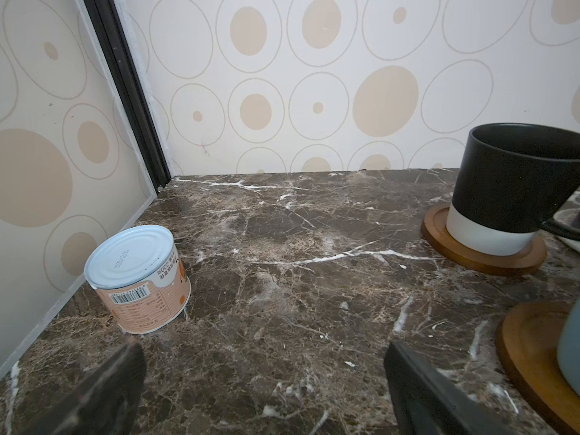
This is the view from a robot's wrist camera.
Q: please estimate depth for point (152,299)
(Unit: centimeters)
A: 20.0
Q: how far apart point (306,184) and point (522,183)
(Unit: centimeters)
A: 25.7
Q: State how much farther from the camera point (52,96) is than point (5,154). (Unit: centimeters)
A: 5.1
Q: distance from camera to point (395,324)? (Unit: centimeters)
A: 22.3
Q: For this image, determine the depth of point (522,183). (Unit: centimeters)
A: 22.4
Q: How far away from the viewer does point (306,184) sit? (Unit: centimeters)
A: 41.8
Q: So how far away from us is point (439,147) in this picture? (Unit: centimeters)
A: 47.5
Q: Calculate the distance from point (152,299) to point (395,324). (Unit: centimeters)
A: 21.2
